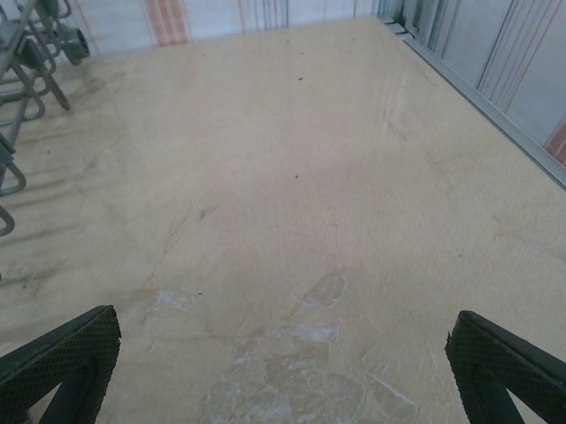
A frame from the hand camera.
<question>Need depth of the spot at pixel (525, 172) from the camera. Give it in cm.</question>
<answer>Depth: 22 cm.</answer>
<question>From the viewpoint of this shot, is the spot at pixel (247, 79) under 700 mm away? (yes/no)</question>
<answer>Yes</answer>
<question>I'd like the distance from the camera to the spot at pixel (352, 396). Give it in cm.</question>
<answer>Estimated at 14 cm.</answer>
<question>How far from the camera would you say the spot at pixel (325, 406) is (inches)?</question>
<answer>The depth is 6 in.</answer>
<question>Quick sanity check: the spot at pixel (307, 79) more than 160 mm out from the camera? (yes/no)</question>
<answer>Yes</answer>
